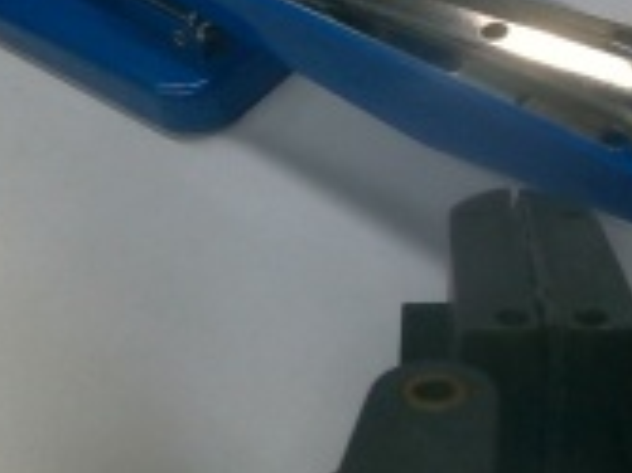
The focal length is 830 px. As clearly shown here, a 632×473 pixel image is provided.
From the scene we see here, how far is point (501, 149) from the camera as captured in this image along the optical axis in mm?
109

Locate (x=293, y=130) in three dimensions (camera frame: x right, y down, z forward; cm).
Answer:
(-0.4, -2.0, 15.9)

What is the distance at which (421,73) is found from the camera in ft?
0.386

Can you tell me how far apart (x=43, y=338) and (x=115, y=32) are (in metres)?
0.063

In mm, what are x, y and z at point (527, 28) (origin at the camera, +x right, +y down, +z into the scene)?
(30, -30, 113)

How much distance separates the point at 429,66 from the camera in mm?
118

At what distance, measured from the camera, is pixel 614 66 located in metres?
0.104

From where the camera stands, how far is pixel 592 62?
0.347 feet

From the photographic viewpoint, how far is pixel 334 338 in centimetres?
13.2

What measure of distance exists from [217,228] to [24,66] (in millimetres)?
65

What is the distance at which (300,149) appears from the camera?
6.14 inches

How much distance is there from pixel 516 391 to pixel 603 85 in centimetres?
4.9

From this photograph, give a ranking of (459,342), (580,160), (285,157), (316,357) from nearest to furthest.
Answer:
(459,342) → (580,160) → (316,357) → (285,157)

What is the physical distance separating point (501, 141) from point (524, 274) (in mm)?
33

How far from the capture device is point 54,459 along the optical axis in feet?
0.420

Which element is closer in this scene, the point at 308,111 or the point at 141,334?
the point at 141,334

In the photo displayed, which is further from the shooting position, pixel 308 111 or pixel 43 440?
pixel 308 111

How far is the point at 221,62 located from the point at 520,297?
0.314 ft

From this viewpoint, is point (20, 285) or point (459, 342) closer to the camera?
point (459, 342)

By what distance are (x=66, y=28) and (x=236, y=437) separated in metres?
0.094

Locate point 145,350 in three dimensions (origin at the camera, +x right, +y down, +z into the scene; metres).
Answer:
(-0.026, 0.018, 0.136)

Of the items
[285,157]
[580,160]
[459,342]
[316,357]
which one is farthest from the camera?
[285,157]

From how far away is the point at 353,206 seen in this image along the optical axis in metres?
0.146
